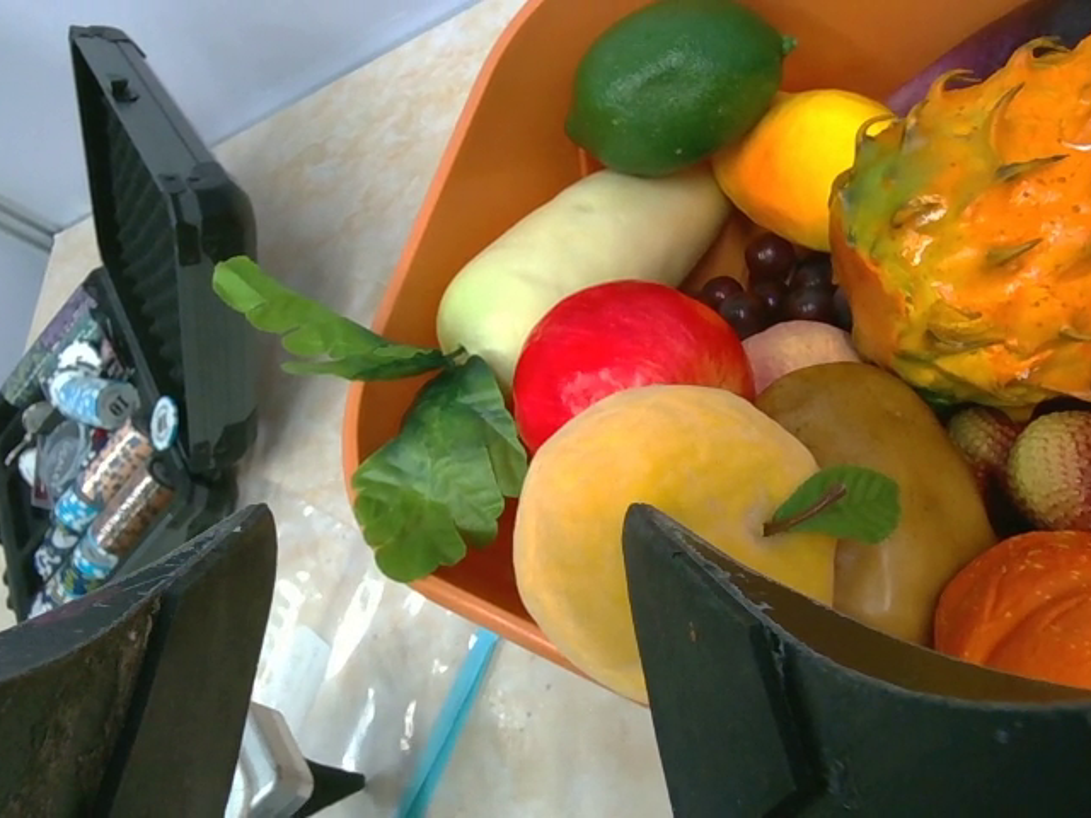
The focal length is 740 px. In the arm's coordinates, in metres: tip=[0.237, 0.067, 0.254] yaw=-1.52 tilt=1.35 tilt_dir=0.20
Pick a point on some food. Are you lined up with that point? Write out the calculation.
Food: at (1062, 609)
Going straight down, the gripper lands at: (515, 545)
Error right in the image ~ 0.100 m
Error up in the image ~ -0.018 m
Image right, in the arm's axes = (cos(yaw), sin(yaw)) = (cos(-1.52), sin(-1.52)) = (0.051, -0.999)
Image up, in the arm's axes = (-sin(yaw), cos(yaw)) = (0.999, 0.051)
Move = error right * image right + error up * image up = 0.100 * (0.051, -0.999) + (-0.018) * (0.999, 0.051) = (-0.013, -0.101) m
New position = tip + move = (0.237, 0.067) + (-0.013, -0.101) = (0.224, -0.034) m
Length of the move = sqrt((-0.013)**2 + (-0.101)**2) = 0.102 m
Lined up (within 0.02 m)? 0.102 >= 0.02, so no
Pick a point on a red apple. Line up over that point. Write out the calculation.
Red apple: at (626, 336)
Going straight down, the gripper lands at: (515, 545)
Error right in the image ~ 0.017 m
Error up in the image ~ 0.072 m
Image right, in the arm's axes = (cos(yaw), sin(yaw)) = (cos(-1.52), sin(-1.52)) = (0.051, -0.999)
Image up, in the arm's axes = (-sin(yaw), cos(yaw)) = (0.999, 0.051)
Move = error right * image right + error up * image up = 0.017 * (0.051, -0.999) + 0.072 * (0.999, 0.051) = (0.073, -0.013) m
New position = tip + move = (0.237, 0.067) + (0.073, -0.013) = (0.310, 0.054) m
Length of the move = sqrt(0.073**2 + (-0.013)**2) = 0.074 m
Lined up to begin with (within 0.02 m)? 0.074 >= 0.02, so no
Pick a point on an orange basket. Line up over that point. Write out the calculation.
Orange basket: at (868, 41)
Going straight down, the gripper lands at: (515, 545)
Error right in the image ~ 0.106 m
Error up in the image ~ 0.214 m
Image right, in the arm's axes = (cos(yaw), sin(yaw)) = (cos(-1.52), sin(-1.52)) = (0.051, -0.999)
Image up, in the arm's axes = (-sin(yaw), cos(yaw)) = (0.999, 0.051)
Move = error right * image right + error up * image up = 0.106 * (0.051, -0.999) + 0.214 * (0.999, 0.051) = (0.219, -0.095) m
New position = tip + move = (0.237, 0.067) + (0.219, -0.095) = (0.456, -0.028) m
Length of the move = sqrt(0.219**2 + (-0.095)**2) = 0.239 m
Lined up to begin with (within 0.02 m)? 0.239 >= 0.02, so no
